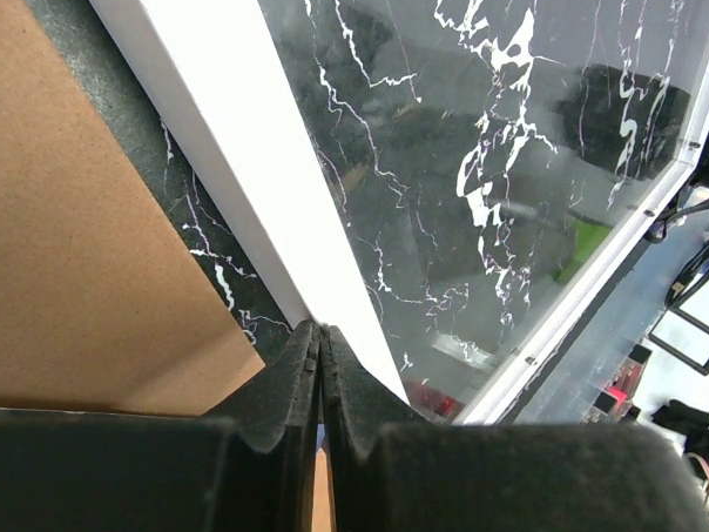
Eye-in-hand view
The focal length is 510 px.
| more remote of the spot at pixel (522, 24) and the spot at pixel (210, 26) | spot at pixel (522, 24) |
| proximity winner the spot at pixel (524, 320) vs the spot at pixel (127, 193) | spot at pixel (127, 193) |
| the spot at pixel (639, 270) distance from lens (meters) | 0.584 |
